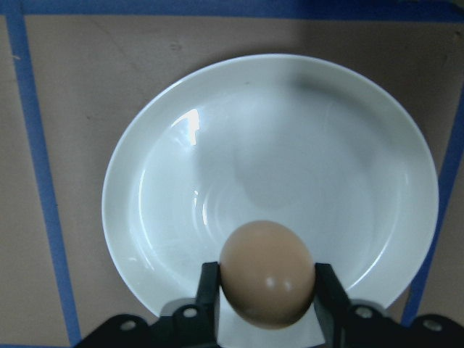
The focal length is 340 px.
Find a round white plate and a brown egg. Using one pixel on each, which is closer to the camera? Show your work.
Round white plate: pixel (291, 141), depth ≈ 18.4 cm
Brown egg: pixel (268, 273), depth ≈ 13.2 cm
Comparison: 13.2 < 18.4
Closer to the camera: brown egg
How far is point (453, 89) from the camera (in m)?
0.176
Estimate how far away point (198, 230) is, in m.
0.206
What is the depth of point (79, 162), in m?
0.197
